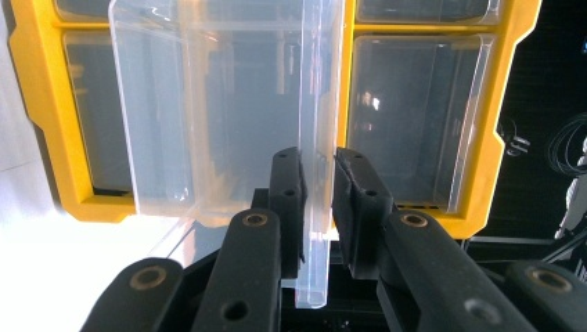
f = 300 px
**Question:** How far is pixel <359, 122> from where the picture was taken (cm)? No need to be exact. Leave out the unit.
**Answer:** 20

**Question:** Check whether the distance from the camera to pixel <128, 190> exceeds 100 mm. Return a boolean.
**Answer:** True

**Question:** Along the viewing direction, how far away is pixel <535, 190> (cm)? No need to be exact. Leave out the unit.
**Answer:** 108

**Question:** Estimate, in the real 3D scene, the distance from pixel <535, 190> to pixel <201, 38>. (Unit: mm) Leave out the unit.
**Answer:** 1306

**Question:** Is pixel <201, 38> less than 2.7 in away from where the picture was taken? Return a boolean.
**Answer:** False

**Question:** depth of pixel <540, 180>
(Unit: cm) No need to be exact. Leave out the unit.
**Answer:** 106

